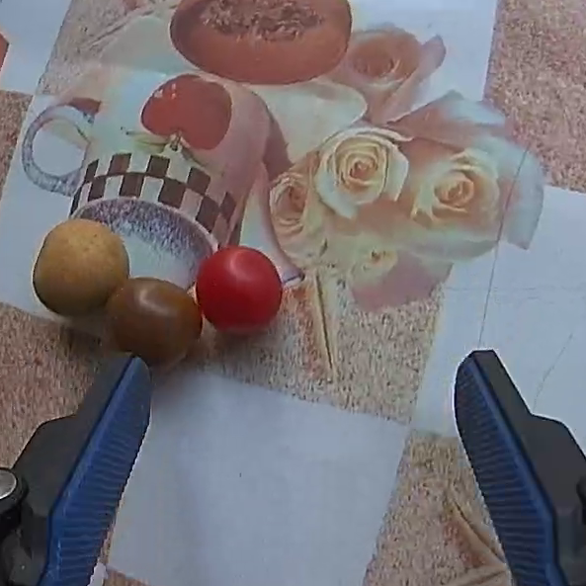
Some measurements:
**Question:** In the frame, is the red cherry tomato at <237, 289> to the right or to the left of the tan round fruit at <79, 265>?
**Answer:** Right.

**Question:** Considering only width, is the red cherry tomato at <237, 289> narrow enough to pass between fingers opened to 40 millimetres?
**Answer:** Yes.

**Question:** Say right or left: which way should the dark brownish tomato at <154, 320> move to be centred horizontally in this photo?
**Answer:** Right.

